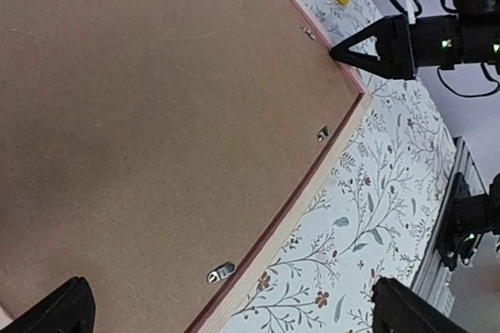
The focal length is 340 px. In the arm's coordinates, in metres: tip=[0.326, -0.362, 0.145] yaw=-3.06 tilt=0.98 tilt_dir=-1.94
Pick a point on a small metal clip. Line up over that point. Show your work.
Small metal clip: pixel (224, 270)
Going straight down, the gripper lands at: (123, 278)
Offset right in the picture ≈ 0.074 m
Offset up in the picture ≈ 0.007 m
Picture right, in the arm's axes = (cos(yaw), sin(yaw)) = (cos(-3.06), sin(-3.06)) = (-0.997, -0.082)
Picture up, in the arm's axes = (-sin(yaw), cos(yaw)) = (0.082, -0.997)
Move = offset right × picture right + offset up × picture up = 0.074 × (-0.997, -0.082) + 0.007 × (0.082, -0.997) = (-0.073, -0.013) m
Target = tip + move = (0.326, -0.362) + (-0.073, -0.013) = (0.253, -0.375) m
Length of the move = √((-0.073)² + (-0.013)²) = 0.074 m
Lined up before the move (within 0.02 m)? 0.074 ≥ 0.02, so no
